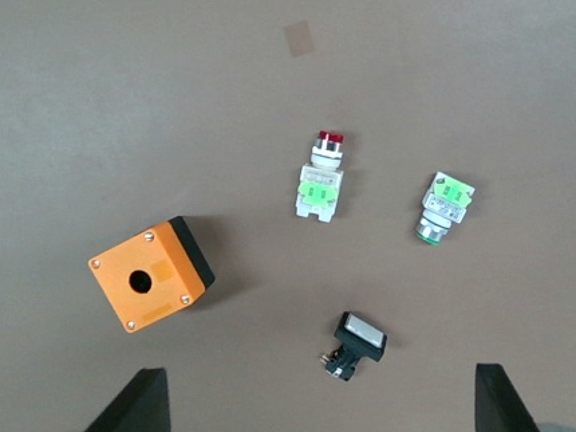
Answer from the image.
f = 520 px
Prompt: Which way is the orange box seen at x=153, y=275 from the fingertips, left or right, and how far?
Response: 0.17 m to the left.

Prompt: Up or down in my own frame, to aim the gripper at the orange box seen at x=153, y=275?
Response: Down.

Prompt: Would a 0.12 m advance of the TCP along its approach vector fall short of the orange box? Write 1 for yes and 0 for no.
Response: 1

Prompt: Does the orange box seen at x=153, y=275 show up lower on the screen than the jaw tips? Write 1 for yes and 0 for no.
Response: 0.

